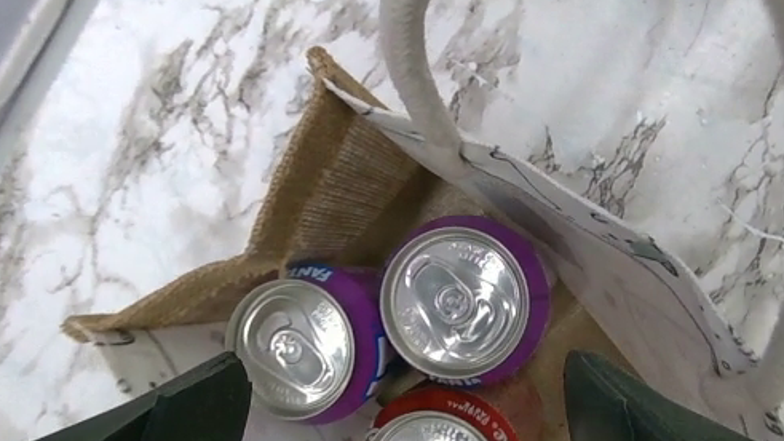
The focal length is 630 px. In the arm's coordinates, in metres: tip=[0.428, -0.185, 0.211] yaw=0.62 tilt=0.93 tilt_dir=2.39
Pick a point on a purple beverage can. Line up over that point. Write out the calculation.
Purple beverage can: at (467, 288)
Going straight down, the gripper lands at: (468, 346)
Error right in the picture ≈ 0.000 m
Error up in the picture ≈ 0.021 m
Picture right, in the arm's axes = (cos(yaw), sin(yaw)) = (cos(0.62), sin(0.62)) = (0.814, 0.581)
Picture up, in the arm's axes = (-sin(yaw), cos(yaw)) = (-0.581, 0.814)
Move = error right × picture right + error up × picture up = 0.000 × (0.814, 0.581) + 0.021 × (-0.581, 0.814) = (-0.012, 0.017) m
Goal = tip + move = (0.428, -0.185) + (-0.012, 0.017) = (0.416, -0.168) m
Distance to move = √((-0.012)² + 0.017²) = 0.021 m
Already lined up (within 0.02 m)? 0.021 ≥ 0.02, so no
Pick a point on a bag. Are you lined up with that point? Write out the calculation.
Bag: at (368, 174)
Going straight down, the gripper lands at: (468, 346)
Error right in the picture ≈ -0.046 m
Error up in the picture ≈ 0.068 m
Picture right, in the arm's axes = (cos(yaw), sin(yaw)) = (cos(0.62), sin(0.62)) = (0.814, 0.581)
Picture up, in the arm's axes = (-sin(yaw), cos(yaw)) = (-0.581, 0.814)
Move = error right × picture right + error up × picture up = -0.046 × (0.814, 0.581) + 0.068 × (-0.581, 0.814) = (-0.077, 0.029) m
Goal = tip + move = (0.428, -0.185) + (-0.077, 0.029) = (0.351, -0.156) m
Distance to move = √((-0.077)² + 0.029²) = 0.082 m
Lined up (within 0.02 m)? 0.082 ≥ 0.02, so no
